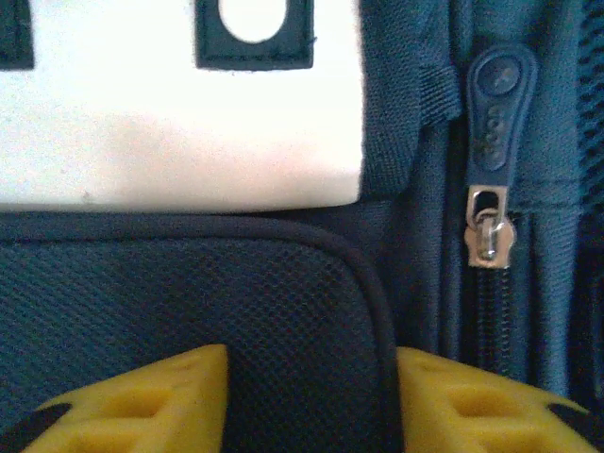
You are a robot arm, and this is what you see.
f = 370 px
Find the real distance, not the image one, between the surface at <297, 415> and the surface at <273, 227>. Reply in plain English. In the real scene, the surface at <297, 415> and the surface at <273, 227> are separated by 0.046 m, point to point.
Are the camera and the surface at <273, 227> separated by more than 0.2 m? nope
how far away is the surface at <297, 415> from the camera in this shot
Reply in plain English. The distance between the lens and the surface at <297, 415> is 0.091 m.
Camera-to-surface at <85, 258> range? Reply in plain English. From the viewpoint of this photo, the surface at <85, 258> is 0.087 m away.
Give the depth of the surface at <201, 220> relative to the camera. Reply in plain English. The distance from the camera to the surface at <201, 220> is 0.089 m.
